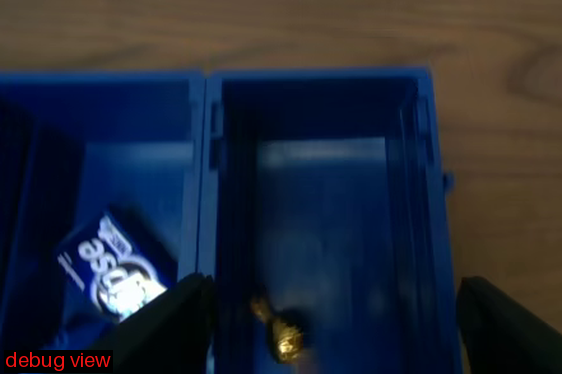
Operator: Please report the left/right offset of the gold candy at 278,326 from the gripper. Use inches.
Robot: left 1.3 inches
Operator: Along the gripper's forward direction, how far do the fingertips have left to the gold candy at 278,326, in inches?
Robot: ~2.7 inches
